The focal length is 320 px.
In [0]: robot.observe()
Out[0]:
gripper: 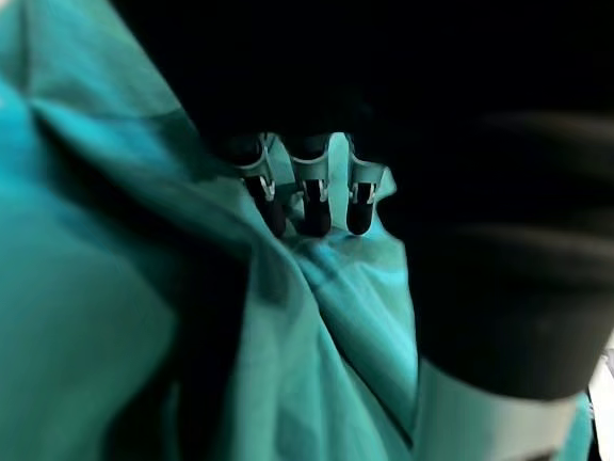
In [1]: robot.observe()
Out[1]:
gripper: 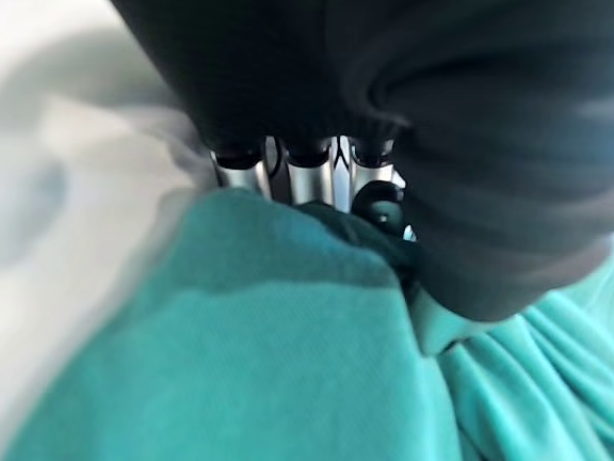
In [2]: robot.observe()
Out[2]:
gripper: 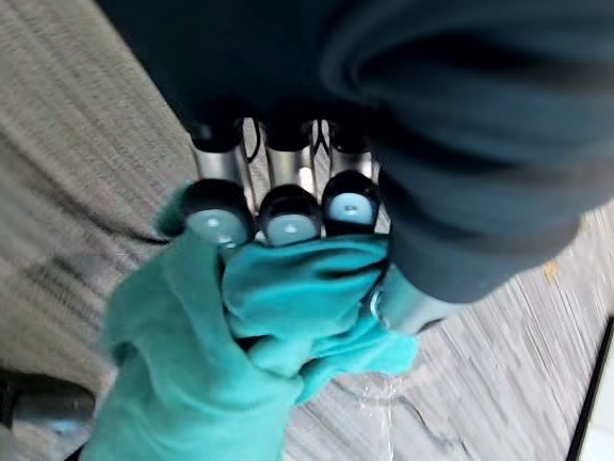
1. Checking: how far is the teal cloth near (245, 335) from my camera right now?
That's 13.9 centimeters.
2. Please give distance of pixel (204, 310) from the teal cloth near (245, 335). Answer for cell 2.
Straight line: 2.2 centimeters.
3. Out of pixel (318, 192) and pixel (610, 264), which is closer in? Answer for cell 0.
Pixel (610, 264) is closest.
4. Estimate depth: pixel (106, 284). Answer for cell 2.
48.5 centimeters from the camera.
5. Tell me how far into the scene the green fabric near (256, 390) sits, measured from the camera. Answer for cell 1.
Around 10.4 centimeters.
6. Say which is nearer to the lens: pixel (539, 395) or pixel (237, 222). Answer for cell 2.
That would be pixel (237, 222).
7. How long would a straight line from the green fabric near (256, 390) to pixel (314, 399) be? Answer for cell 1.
Close to 2.0 centimeters.
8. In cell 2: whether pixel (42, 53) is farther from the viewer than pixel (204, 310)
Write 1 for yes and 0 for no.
1
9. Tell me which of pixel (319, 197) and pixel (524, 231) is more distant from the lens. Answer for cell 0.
That would be pixel (319, 197).
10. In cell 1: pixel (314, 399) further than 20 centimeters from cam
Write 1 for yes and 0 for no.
0
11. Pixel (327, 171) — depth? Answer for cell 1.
About 12.6 centimeters from the camera.
